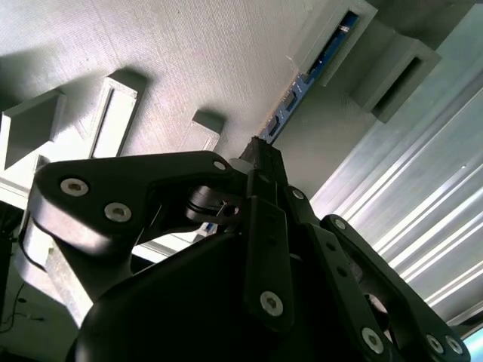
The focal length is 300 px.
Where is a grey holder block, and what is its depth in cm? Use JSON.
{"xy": [406, 60], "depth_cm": 12.7}
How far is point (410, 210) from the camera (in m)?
0.205
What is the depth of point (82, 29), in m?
0.147
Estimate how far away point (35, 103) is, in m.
0.148
